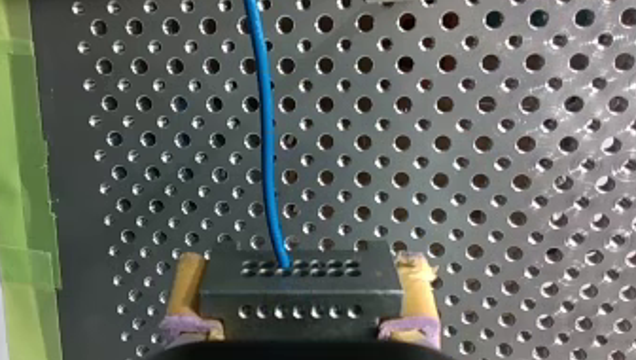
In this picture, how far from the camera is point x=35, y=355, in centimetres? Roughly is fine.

37 cm

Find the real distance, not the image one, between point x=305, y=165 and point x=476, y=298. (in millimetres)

120 mm

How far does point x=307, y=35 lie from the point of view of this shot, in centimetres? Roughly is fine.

28 cm

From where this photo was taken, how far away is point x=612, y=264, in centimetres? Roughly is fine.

30 cm

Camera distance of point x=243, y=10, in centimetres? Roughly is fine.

28 cm

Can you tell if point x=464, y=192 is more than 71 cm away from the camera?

No

